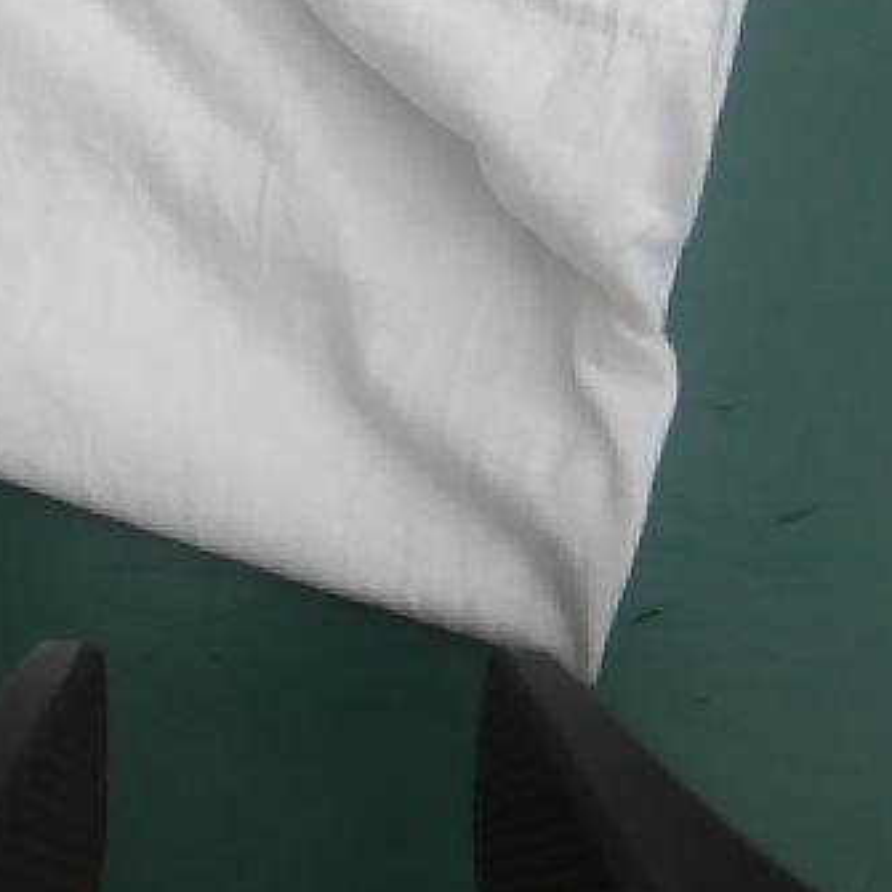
how much up/down does the arm need to go, in the gripper's frame, to face the white fabric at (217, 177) straight on
=> Up by 2.4 cm.
is the white fabric more right than the gripper fingers
Yes or no?
=> No.
